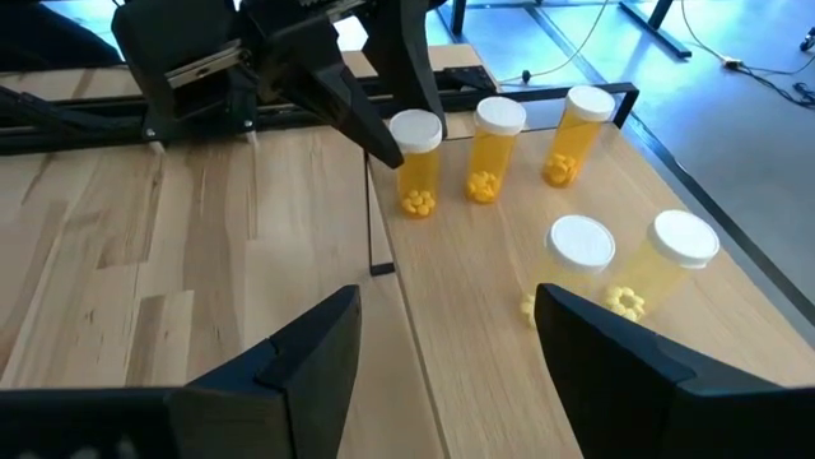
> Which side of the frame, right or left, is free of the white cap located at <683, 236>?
left
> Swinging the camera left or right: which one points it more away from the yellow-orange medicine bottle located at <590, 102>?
left
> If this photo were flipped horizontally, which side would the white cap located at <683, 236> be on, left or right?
left
